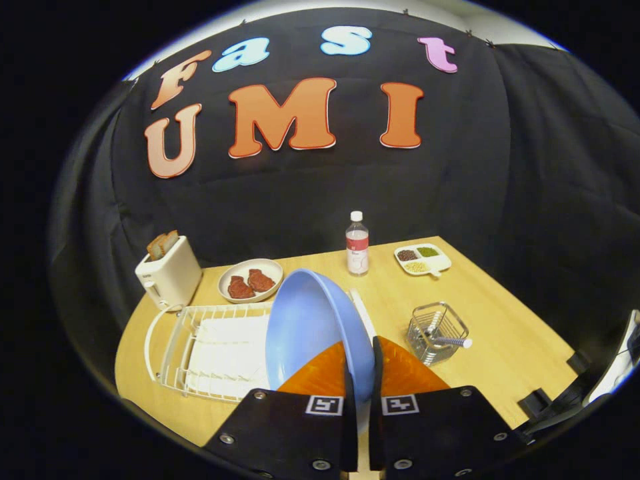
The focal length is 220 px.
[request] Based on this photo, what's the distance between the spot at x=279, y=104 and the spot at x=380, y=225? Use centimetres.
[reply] 58.9
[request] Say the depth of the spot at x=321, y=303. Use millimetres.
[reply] 212
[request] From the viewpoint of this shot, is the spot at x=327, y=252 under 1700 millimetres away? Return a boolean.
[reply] true
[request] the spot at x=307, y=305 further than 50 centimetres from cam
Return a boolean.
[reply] false
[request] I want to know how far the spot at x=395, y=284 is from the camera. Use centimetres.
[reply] 51.1
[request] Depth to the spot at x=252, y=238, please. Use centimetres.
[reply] 73.6
